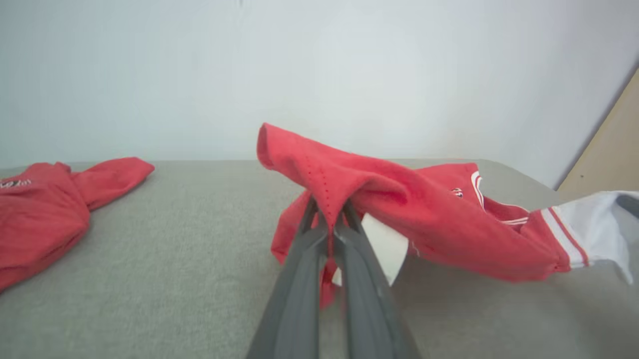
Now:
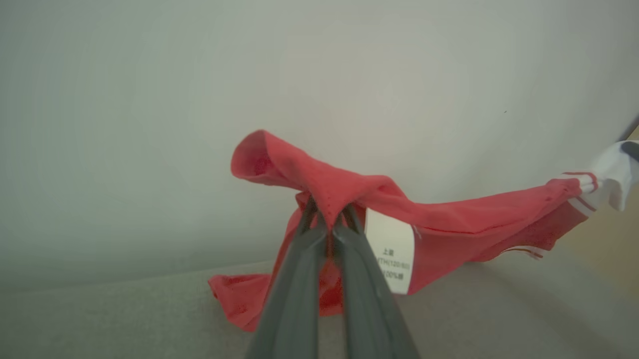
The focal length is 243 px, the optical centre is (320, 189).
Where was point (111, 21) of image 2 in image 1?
[192, 25]
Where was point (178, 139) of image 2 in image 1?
[229, 89]
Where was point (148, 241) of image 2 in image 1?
[216, 158]
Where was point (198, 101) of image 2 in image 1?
[238, 64]
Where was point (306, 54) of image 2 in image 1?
[296, 27]
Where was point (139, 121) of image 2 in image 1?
[208, 79]
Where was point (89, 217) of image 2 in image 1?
[184, 140]
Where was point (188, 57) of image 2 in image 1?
[230, 39]
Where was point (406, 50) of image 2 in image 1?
[365, 14]
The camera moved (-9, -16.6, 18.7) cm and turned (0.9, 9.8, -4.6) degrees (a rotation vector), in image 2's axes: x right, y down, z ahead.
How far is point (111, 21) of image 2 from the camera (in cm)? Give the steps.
In image 1: (192, 25)
Lens distortion: too large to triangulate
Estimated depth ≈ 21.7 cm
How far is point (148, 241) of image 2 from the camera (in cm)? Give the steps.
In image 1: (216, 158)
Lens distortion: small
Without the rotation = (216, 158) rotated by (-0.9, -9.8, 4.6) degrees = (166, 148)
Disparity in y = 148 − 241 = -93 px
Pixels from centre = 148 − 189 = -41 px
Depth = (focal length × move down − pixels from centre × move ahead) ÷ disparity = (243 × (-16.6) − (-41) × 18.7) ÷ (-93) = (-4033.8 − (-766.7)) ÷ (-93) = -3267.1 ÷ (-93) = 35.1 cm
